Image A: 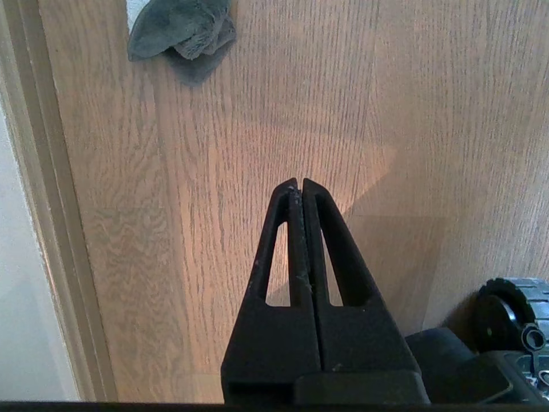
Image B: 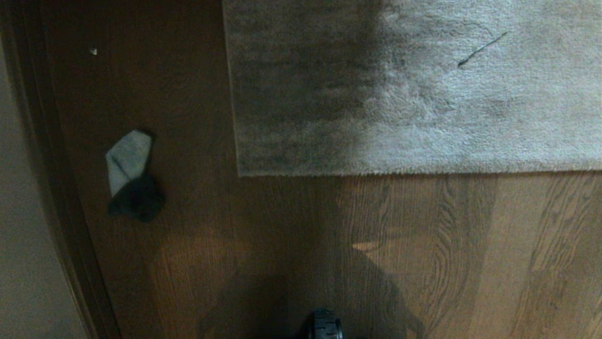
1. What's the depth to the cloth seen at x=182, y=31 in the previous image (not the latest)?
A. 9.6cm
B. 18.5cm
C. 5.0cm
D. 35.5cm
D
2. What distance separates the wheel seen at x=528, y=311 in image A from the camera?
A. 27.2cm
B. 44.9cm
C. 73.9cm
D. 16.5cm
B
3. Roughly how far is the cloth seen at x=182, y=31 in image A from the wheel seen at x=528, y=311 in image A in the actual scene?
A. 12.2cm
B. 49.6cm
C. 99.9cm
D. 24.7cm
B
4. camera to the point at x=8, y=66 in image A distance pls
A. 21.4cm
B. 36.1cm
B
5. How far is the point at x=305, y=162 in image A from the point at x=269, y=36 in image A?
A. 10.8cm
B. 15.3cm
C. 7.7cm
B
